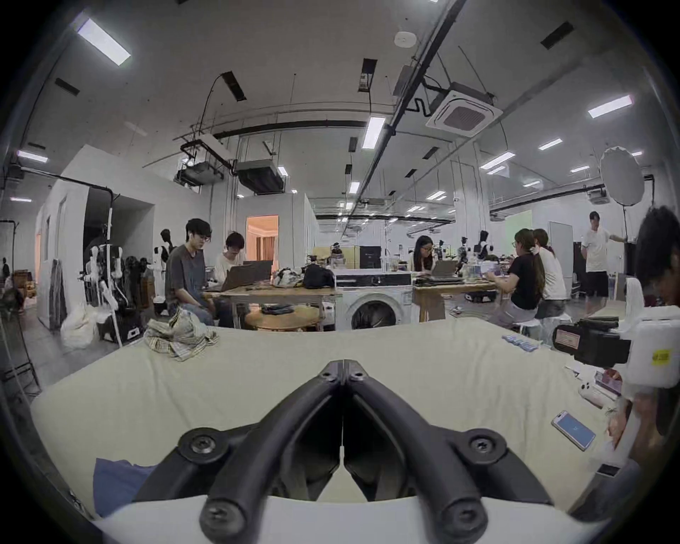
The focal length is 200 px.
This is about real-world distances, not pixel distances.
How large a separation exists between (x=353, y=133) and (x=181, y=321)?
7021 mm

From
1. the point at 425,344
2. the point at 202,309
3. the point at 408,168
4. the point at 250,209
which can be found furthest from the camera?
the point at 408,168

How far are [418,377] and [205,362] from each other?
2.516 ft

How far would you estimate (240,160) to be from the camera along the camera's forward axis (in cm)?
523.2

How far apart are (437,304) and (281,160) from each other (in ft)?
24.657

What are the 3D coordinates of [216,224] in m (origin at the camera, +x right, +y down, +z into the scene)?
(-3.722, -1.462, 5.219)

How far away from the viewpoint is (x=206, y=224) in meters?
1.493

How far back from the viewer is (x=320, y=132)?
5.550 metres

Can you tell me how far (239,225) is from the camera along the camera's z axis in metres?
5.811

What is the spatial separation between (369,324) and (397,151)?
7553mm

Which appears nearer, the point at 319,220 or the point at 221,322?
the point at 221,322

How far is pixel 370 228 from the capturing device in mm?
8121

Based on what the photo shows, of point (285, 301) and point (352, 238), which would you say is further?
point (352, 238)

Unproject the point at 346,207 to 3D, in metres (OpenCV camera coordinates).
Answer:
(0.272, -2.716, 8.057)

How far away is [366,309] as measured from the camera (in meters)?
1.499

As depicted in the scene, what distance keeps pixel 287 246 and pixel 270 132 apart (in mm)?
3864

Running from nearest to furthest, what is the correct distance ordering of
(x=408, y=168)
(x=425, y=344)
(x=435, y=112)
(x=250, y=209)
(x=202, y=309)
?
(x=425, y=344), (x=202, y=309), (x=435, y=112), (x=250, y=209), (x=408, y=168)

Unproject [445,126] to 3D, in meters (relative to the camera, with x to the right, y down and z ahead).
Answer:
(1.802, -2.511, 2.576)

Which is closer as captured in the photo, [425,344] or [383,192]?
[425,344]

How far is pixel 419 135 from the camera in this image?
5421mm

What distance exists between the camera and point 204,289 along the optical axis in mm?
1347

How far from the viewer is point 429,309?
6.624 ft

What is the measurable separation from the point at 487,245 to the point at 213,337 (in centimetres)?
462.1
